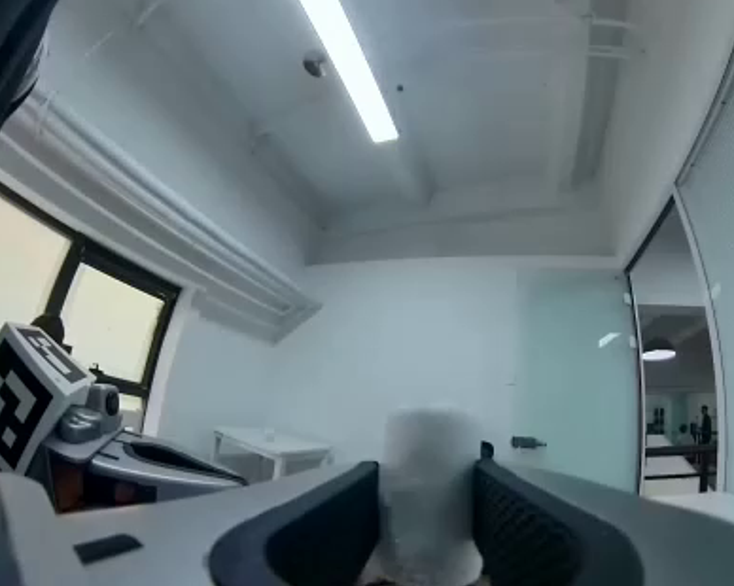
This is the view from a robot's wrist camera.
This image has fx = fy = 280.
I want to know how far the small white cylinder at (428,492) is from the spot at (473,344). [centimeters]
It comes to 203 centimeters.
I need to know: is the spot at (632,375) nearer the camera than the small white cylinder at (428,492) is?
nope
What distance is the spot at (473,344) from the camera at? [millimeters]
Approximately 1947 millimeters.
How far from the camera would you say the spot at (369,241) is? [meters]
Approximately 2.83 meters.
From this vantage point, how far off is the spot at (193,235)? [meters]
Roughly 1.80 meters.
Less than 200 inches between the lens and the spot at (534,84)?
yep
